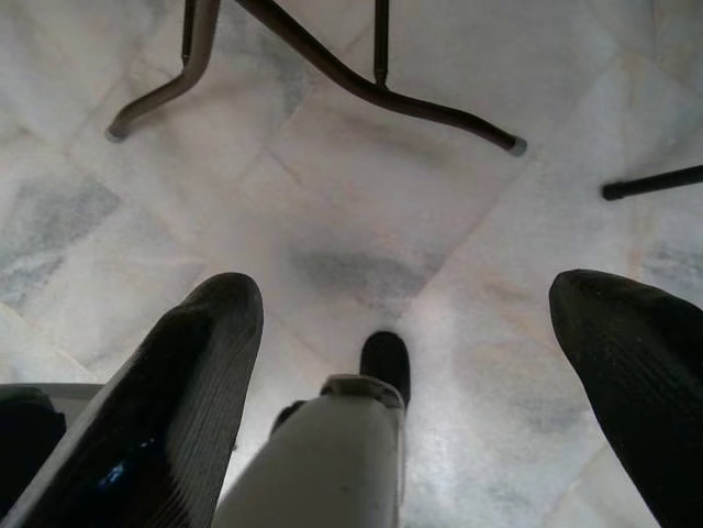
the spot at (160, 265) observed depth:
27.1 inches
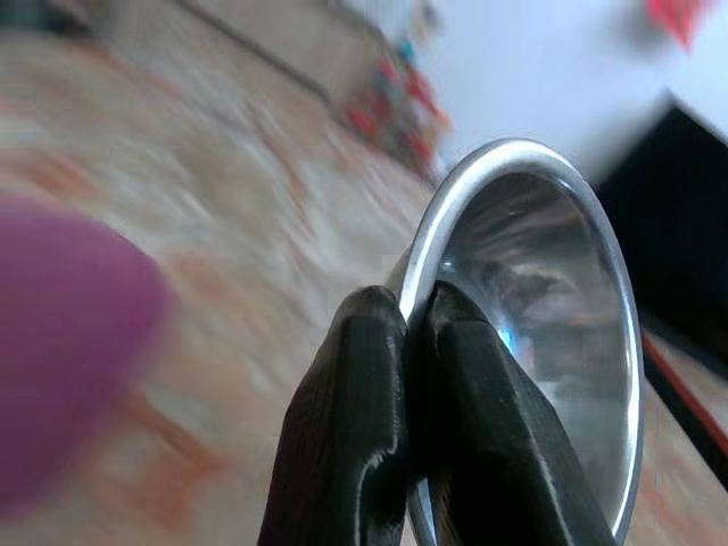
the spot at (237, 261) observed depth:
13.7 inches
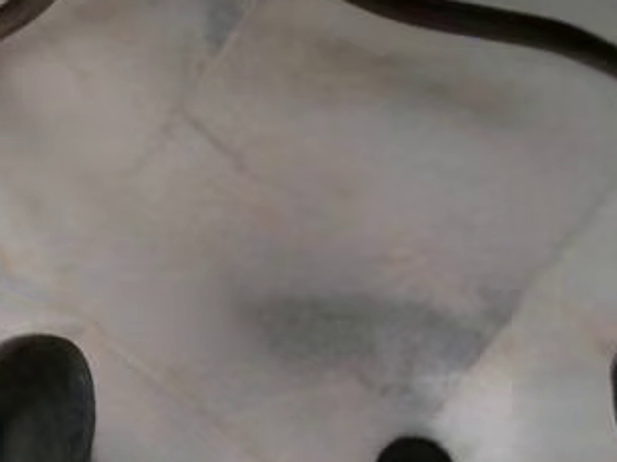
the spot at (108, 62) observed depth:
28.0 inches
